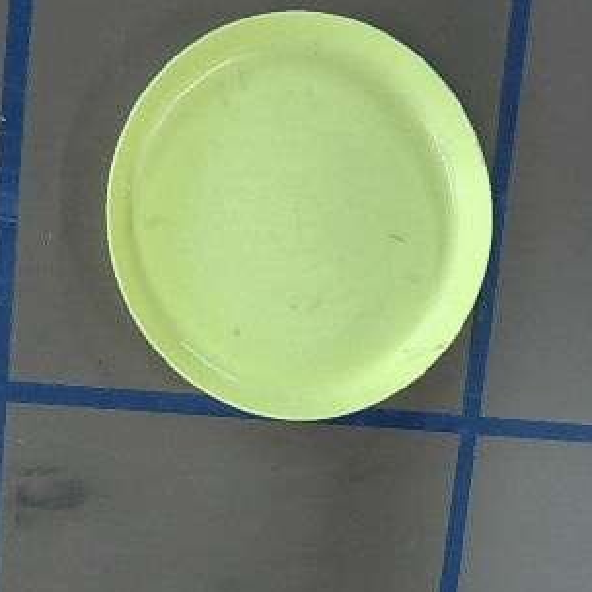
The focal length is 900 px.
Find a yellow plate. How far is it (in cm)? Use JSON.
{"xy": [298, 191], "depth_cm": 42.8}
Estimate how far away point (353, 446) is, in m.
0.46
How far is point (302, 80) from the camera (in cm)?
42.0
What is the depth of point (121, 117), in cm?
40.8
